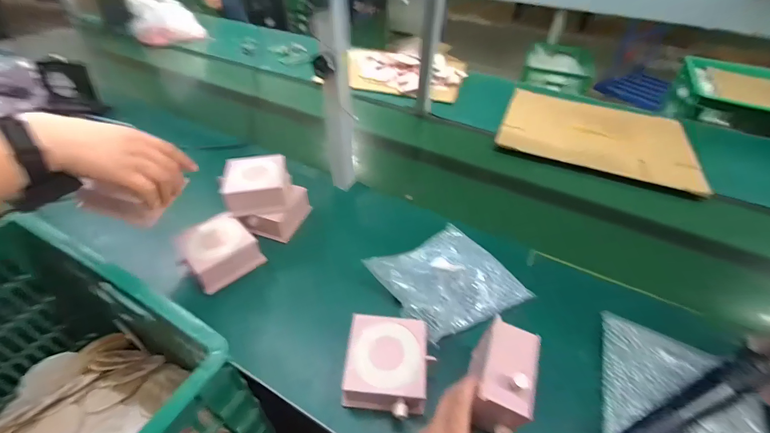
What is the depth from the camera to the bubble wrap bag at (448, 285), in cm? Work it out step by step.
Edges: (362, 260), (533, 297)
Actual size across the line of sight ≈ 29.2 cm
Size in the image = √((533 - 362)² + (297 - 260)²) = 175 px
Focal length ≈ 330 px
Depth = focal length · actual size / size in the image = 330 · 29.2 / 175 = 55.1 cm
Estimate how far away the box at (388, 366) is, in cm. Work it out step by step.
Edges: (398, 318), (398, 419)
Actual size across the line of sight ≈ 13.7 cm
Size in the image = 419 - 318 = 101 px
Depth = focal length · actual size / size in the image = 330 · 13.7 / 101 = 44.8 cm
